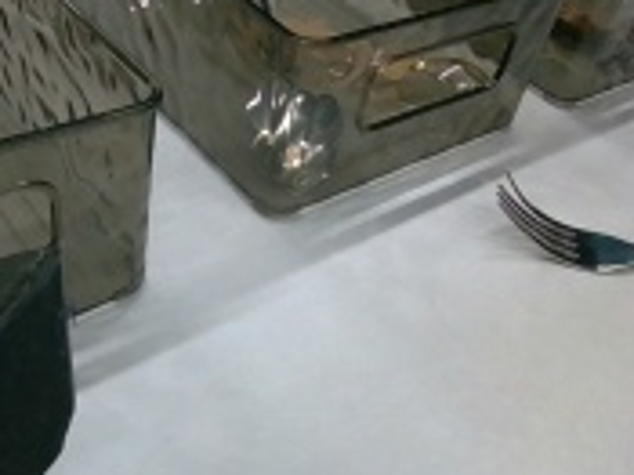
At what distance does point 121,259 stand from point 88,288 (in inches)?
0.52

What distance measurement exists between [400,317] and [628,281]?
100 mm

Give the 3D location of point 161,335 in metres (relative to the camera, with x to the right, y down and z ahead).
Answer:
(-0.050, 0.031, 0.250)

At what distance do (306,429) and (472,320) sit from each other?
79 mm

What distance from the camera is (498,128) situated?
0.370 metres

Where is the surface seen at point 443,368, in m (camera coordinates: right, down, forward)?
(0.042, 0.043, 0.260)

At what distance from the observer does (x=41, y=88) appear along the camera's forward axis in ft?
0.922

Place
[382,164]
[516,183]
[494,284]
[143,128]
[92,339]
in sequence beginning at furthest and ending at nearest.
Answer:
[516,183] > [382,164] > [494,284] > [92,339] > [143,128]

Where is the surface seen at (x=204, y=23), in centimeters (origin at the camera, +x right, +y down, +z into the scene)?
(-4.1, -7.8, 28.5)

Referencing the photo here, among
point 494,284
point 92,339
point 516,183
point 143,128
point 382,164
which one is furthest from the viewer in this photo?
point 516,183

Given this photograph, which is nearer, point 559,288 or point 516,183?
point 559,288

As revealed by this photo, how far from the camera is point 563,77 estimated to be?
394mm

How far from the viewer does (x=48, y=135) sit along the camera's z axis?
0.638ft

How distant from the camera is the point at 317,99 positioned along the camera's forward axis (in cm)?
26.8

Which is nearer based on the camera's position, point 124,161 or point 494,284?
point 124,161

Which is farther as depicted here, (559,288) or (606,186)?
(606,186)

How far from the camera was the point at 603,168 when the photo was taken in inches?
14.40

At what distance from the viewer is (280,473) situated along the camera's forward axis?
0.725 ft

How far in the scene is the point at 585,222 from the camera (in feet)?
1.089

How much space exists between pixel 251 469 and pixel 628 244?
0.612ft

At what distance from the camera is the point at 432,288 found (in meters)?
0.288

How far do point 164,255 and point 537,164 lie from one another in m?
0.180

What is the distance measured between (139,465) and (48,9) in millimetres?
148
